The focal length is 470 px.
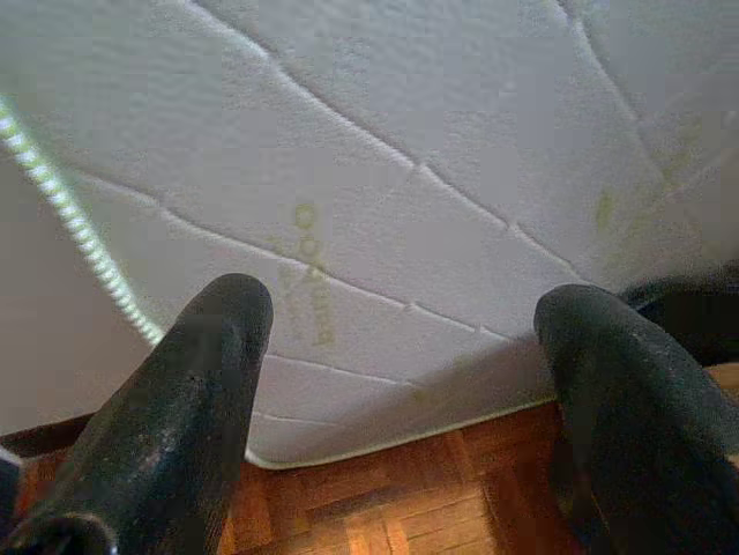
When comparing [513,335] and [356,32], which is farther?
[513,335]

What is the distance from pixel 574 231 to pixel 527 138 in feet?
0.415

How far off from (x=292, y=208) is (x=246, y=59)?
9.1 cm

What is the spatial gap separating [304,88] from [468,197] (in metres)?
0.136

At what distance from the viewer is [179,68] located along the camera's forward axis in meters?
0.205

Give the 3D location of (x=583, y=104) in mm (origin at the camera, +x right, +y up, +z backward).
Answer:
(126, 103, -280)

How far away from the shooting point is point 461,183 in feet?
0.990

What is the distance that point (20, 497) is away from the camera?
2.120 ft

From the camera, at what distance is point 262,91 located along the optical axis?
22.2 cm

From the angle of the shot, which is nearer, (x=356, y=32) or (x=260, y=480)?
(x=356, y=32)

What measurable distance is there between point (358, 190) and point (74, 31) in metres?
0.154

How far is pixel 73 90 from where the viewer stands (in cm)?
20.2

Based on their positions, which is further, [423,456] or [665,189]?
[423,456]

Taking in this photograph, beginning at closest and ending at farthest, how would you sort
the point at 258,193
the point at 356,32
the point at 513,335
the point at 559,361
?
1. the point at 559,361
2. the point at 356,32
3. the point at 258,193
4. the point at 513,335

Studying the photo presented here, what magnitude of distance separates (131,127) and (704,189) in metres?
0.424

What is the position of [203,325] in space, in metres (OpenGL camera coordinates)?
(-0.028, -0.008, -0.077)

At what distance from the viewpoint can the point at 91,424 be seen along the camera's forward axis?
0.061 m

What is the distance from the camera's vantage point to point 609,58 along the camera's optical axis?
259 millimetres

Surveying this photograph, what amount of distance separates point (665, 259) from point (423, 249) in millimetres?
280

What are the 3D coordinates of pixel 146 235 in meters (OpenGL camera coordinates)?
(-0.129, 0.024, -0.267)

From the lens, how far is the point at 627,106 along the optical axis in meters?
0.292

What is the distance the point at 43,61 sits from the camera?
7.51 inches

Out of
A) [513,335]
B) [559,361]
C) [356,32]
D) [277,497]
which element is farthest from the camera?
[277,497]
